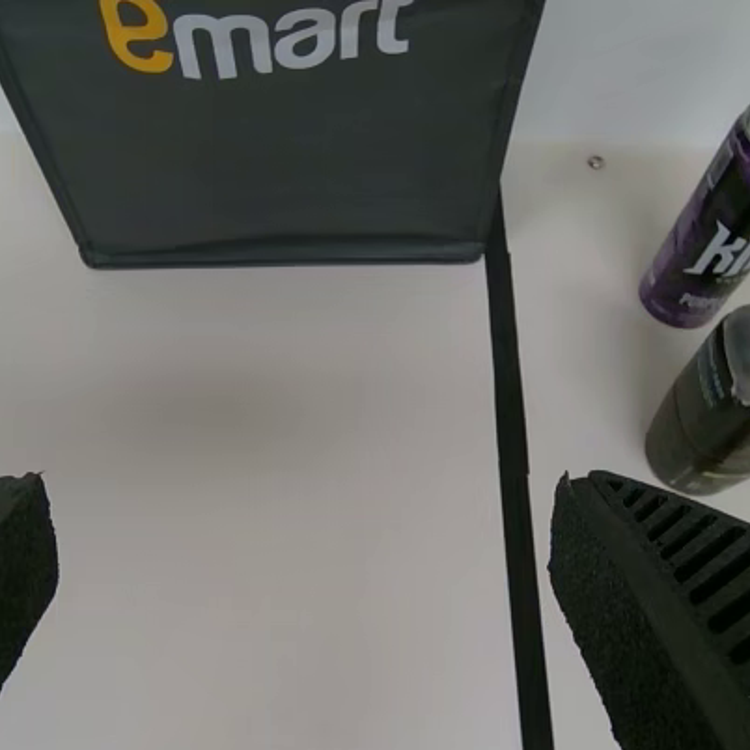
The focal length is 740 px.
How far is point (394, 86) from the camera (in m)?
0.389
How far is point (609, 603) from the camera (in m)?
0.092
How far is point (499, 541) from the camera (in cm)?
45.1
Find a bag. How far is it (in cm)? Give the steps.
Location: (202, 131)
Endpoints: (25, 133), (508, 133)
Span in pixels = 508 - 25 = 483 px
True span ≈ 28.3 cm
Depth = focal length · true span / span in pixels = 740 · 28.3 / 483 = 43.4 cm
